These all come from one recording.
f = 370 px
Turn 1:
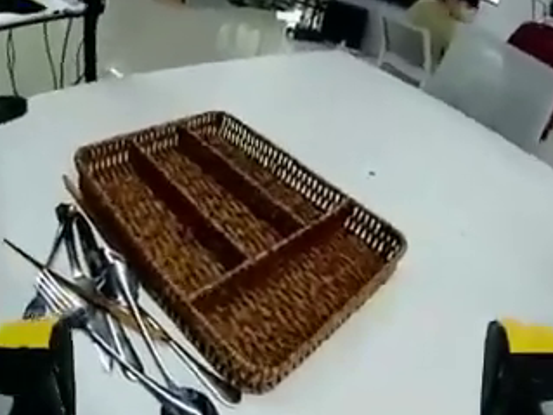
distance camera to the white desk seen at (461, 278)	45.6 centimeters
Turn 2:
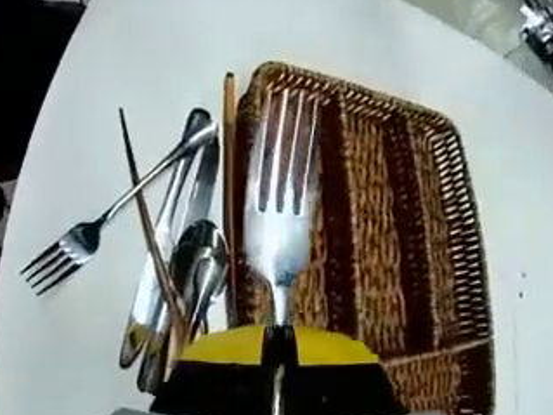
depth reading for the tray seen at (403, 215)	35.2 centimeters
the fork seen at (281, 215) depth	14.4 centimeters
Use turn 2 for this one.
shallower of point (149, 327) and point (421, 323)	point (149, 327)
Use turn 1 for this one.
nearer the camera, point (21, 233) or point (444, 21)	point (21, 233)
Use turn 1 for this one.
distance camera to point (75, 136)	51.5 centimeters
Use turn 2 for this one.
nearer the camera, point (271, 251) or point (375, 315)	point (271, 251)
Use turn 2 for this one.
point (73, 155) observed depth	26.4 centimeters
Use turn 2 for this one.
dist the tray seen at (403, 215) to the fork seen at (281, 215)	24.2 centimeters
